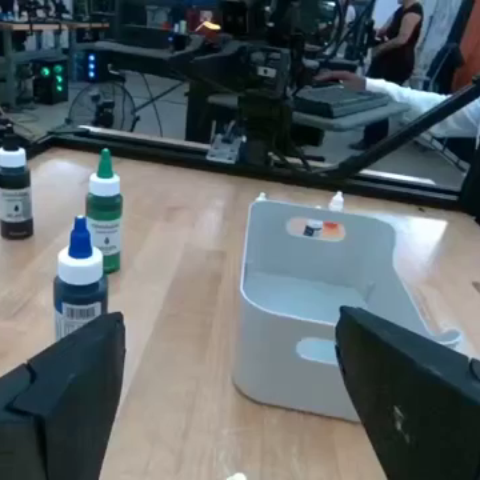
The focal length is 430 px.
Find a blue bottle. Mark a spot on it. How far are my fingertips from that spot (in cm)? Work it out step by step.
Where the fingertips would meet: at (227, 320), depth ≈ 11.0 cm
Blue bottle: at (82, 280), depth ≈ 26.4 cm
Forward = object depth - fingertip depth = 26.4 - 11.0 = 15.4 cm
Right of the fingertips ≈ -7.5 cm
Down from the fingertips ≈ 0.3 cm
Total distance = √(forward² + right² + down²) = √(15.4² + (-7.5)² + 0.3²) = 17.1 cm
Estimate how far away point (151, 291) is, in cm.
40.8
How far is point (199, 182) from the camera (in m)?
0.69
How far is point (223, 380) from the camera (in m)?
0.32
